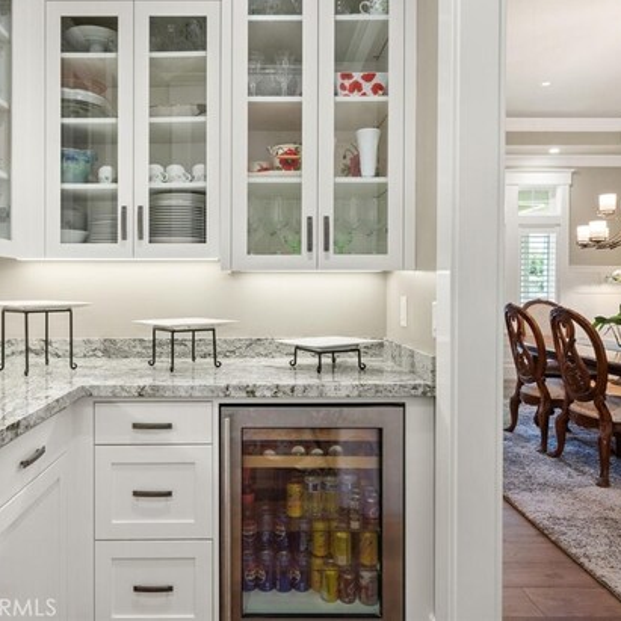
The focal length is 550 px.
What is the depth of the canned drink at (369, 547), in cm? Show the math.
Opposite edges: (368, 531), (368, 567)
True span ≈ 12.6 cm
Span in the image = 567 - 531 = 36 px
Depth = focal length * true span / span in the image = 550 * 12.6 / 36 = 192.5 cm
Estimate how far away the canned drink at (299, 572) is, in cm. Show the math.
Opposite edges: (299, 553), (299, 592)
True span ≈ 13.7 cm
Span in the image = 592 - 553 = 39 px
Depth = focal length * true span / span in the image = 550 * 13.7 / 39 = 193.2 cm
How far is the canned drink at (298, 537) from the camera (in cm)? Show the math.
Opposite edges: (298, 518), (298, 552)
True span ≈ 11.9 cm
Span in the image = 552 - 518 = 34 px
Depth = focal length * true span / span in the image = 550 * 11.9 / 34 = 192.5 cm
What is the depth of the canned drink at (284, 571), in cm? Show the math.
Opposite edges: (283, 550), (283, 592)
True span ≈ 14.6 cm
Span in the image = 592 - 550 = 42 px
Depth = focal length * true span / span in the image = 550 * 14.6 / 42 = 191.2 cm
